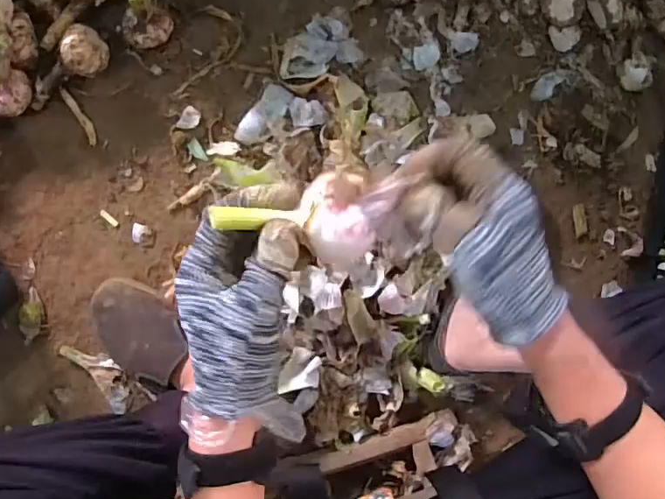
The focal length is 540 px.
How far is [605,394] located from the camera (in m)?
0.30

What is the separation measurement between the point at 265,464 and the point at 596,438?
0.710ft

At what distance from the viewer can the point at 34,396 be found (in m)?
0.57

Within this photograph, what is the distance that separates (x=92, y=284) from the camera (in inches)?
22.55

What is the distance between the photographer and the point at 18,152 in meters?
0.54

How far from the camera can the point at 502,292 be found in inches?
11.07

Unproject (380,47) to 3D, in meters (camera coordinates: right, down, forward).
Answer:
(0.059, -0.235, 0.595)

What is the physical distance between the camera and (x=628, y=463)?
304mm

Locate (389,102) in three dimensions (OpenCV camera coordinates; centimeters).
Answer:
(6.6, -16.6, 59.0)

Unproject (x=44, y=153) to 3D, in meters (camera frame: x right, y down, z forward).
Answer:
(-0.328, -0.116, 0.548)

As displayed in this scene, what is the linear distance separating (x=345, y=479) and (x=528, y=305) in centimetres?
47.5

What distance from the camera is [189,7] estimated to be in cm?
55.5

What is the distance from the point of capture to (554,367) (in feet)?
0.99

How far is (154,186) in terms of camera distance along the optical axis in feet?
1.87
